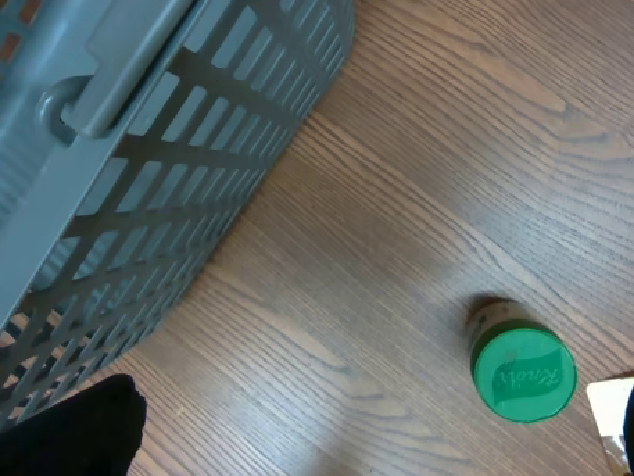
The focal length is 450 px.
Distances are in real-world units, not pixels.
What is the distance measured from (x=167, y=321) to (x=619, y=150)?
421 mm

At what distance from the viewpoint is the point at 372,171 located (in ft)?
1.255

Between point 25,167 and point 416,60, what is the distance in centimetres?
37.2

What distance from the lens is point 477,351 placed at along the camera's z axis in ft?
0.987

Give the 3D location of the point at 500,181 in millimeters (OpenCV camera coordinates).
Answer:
(151, -47, 357)

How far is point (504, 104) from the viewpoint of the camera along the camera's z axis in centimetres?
35.3

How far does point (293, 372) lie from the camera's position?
41.3 centimetres

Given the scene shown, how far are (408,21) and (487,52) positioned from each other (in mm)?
70

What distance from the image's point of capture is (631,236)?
33.4 centimetres

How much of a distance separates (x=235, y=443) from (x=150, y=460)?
92 mm

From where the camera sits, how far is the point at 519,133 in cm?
35.1

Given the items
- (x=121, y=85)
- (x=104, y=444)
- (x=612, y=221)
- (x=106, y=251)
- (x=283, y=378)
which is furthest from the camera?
(x=283, y=378)

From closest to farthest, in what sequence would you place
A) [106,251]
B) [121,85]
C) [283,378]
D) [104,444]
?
[104,444] → [121,85] → [106,251] → [283,378]

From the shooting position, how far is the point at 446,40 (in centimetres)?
36.1

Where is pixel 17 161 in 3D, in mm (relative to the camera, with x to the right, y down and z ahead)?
(-278, -71, 450)

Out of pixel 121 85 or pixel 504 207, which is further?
pixel 504 207

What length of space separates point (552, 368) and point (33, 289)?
0.288m

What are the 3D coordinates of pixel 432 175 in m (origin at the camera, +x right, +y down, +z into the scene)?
(0.097, -0.052, 0.371)

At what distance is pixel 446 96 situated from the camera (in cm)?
36.4

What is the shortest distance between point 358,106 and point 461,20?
0.108 m

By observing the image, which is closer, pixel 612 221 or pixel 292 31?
pixel 292 31

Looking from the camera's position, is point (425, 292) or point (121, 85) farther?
point (425, 292)

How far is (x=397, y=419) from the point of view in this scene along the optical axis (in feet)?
1.286
